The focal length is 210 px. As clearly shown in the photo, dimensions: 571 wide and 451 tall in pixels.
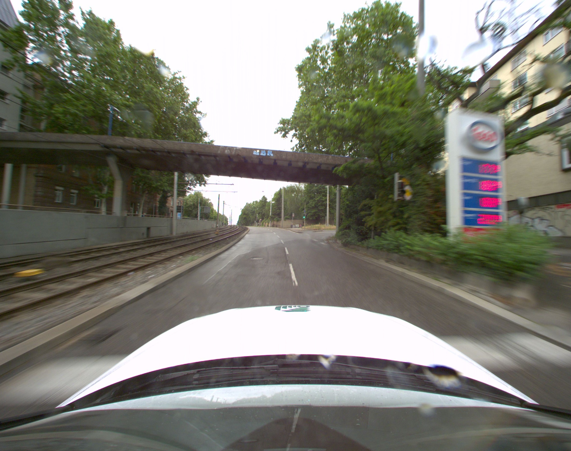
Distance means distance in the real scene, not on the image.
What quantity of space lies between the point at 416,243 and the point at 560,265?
4.83m

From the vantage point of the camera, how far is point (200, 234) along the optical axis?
1045 inches

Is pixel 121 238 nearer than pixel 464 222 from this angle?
No

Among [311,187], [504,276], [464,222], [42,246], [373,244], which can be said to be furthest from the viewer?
[311,187]

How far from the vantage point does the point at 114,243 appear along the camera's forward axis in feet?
49.3

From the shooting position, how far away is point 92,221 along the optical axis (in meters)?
13.2

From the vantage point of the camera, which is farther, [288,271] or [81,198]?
[81,198]

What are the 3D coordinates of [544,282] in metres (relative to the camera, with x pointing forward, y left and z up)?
(5.03, -6.01, -1.35)

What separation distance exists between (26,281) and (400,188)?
485 inches

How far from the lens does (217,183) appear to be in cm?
2407

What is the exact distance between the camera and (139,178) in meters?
30.7

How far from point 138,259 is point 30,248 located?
5047mm

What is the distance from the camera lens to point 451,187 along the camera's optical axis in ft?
20.6

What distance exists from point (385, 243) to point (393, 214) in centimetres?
123

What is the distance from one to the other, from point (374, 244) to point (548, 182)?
1292 centimetres

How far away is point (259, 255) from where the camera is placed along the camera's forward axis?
10646 mm

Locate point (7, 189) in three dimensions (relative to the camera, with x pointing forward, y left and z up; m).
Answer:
(21.73, 28.65, 3.48)

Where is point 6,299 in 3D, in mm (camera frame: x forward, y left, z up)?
(5134, 6788, -1793)

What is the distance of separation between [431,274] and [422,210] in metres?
2.61

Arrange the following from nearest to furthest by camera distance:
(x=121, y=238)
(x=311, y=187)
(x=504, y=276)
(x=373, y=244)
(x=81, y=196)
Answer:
(x=504, y=276), (x=373, y=244), (x=121, y=238), (x=81, y=196), (x=311, y=187)

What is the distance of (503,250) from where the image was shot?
4.30 meters

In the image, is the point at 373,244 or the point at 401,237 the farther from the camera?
the point at 373,244

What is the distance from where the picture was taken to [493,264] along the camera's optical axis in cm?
433
